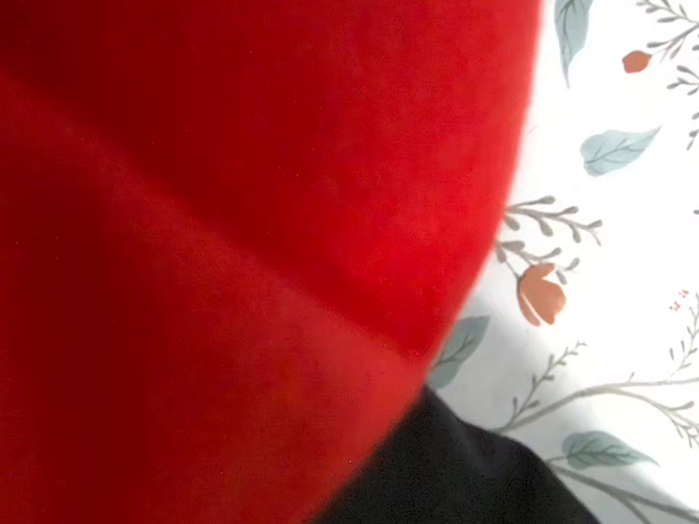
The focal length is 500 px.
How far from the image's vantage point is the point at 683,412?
0.464 ft

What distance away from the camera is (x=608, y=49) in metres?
0.15

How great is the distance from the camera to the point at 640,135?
15.0cm

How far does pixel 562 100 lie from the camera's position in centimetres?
14.8

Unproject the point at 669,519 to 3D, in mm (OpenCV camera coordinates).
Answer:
(94, 71, 137)

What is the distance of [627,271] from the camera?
5.68 inches

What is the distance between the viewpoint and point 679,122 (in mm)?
153

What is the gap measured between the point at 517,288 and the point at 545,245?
1.5 centimetres

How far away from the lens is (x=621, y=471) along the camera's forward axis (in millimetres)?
136

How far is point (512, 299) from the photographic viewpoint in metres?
0.14

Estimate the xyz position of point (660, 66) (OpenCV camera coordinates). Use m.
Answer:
(0.100, -0.059, 0.155)

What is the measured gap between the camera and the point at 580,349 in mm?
139

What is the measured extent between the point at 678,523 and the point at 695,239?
80 millimetres

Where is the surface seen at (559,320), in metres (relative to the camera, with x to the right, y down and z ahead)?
(0.061, 0.016, 0.139)
